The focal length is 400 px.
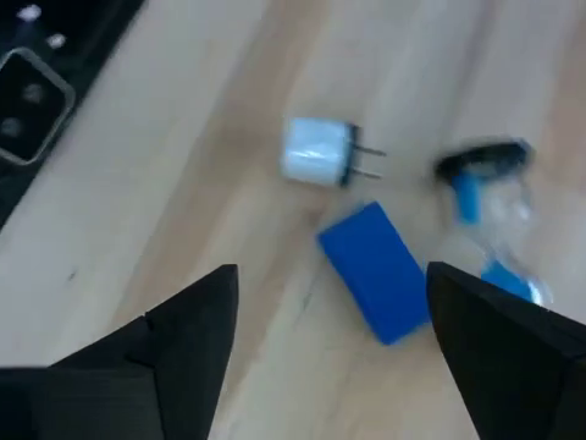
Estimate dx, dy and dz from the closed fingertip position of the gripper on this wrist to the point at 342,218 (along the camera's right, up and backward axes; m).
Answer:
(0.012, 0.019, -0.097)

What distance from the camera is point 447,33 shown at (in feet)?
0.745

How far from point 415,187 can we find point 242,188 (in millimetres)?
92

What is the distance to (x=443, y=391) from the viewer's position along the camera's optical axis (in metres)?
0.194

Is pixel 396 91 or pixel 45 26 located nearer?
pixel 45 26

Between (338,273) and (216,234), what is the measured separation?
6.4 centimetres

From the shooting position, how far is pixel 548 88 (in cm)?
22.4

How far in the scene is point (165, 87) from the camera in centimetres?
21.4

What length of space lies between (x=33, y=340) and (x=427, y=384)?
191 mm

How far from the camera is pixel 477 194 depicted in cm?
20.3

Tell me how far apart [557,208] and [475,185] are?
0.055 m

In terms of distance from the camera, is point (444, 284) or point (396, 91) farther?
point (396, 91)

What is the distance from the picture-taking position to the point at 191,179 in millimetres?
207

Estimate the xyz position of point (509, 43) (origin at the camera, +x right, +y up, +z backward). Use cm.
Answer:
(12.8, 10.4, -22.8)

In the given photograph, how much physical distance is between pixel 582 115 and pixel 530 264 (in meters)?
0.095

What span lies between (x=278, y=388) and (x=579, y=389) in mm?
154

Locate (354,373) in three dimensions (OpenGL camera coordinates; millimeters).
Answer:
(30, -75, -194)

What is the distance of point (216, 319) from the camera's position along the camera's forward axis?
0.086 m

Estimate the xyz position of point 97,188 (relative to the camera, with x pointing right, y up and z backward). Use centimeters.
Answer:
(-9.9, 1.6, -20.4)

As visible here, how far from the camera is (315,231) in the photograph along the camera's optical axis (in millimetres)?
205

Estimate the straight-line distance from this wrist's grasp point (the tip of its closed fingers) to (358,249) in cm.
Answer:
8.1

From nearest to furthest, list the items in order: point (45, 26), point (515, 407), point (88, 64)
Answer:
point (515, 407) → point (45, 26) → point (88, 64)

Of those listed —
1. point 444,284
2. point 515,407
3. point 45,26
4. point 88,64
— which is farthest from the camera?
point 88,64

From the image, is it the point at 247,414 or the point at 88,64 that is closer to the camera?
the point at 247,414

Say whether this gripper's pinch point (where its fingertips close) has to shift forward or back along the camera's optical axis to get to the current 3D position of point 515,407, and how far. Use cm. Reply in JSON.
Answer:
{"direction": "back", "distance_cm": 3.9}

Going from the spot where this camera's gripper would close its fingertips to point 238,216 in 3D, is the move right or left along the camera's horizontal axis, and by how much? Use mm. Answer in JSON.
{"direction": "left", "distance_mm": 41}

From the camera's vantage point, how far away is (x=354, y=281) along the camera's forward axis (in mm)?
186
